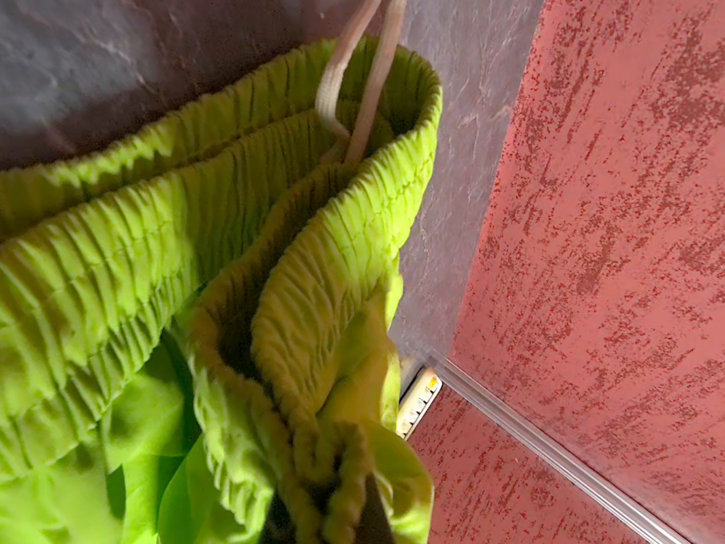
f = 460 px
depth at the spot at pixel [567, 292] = 59 centimetres.
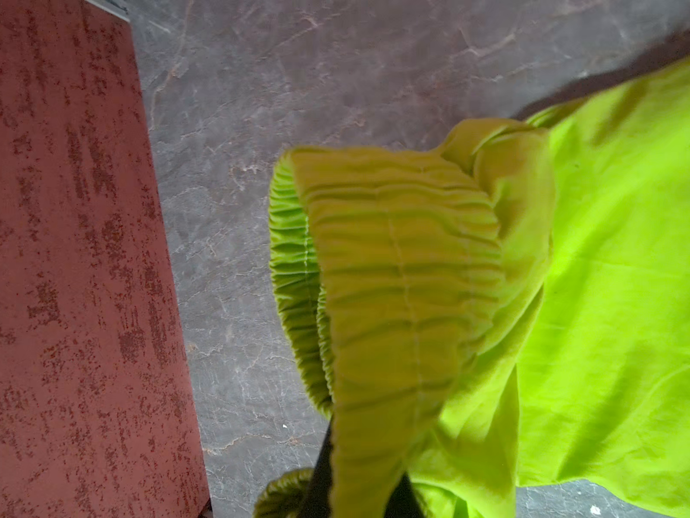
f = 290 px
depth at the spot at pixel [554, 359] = 21 centimetres.
